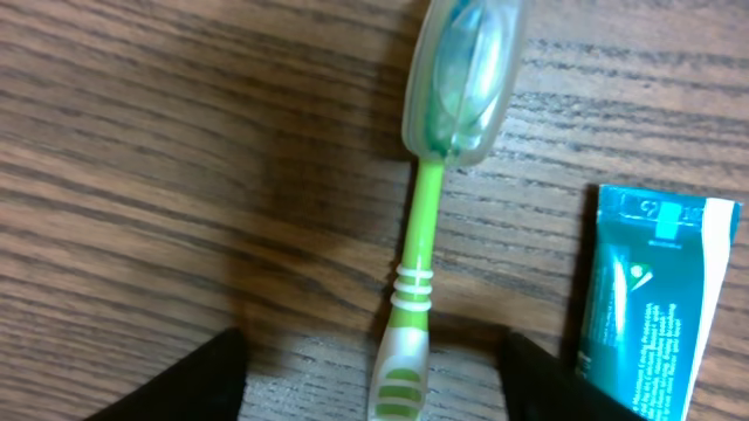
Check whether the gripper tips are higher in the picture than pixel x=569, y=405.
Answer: Yes.
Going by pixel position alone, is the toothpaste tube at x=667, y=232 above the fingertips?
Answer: Yes.
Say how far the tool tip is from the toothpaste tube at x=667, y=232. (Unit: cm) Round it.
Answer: 7 centimetres.
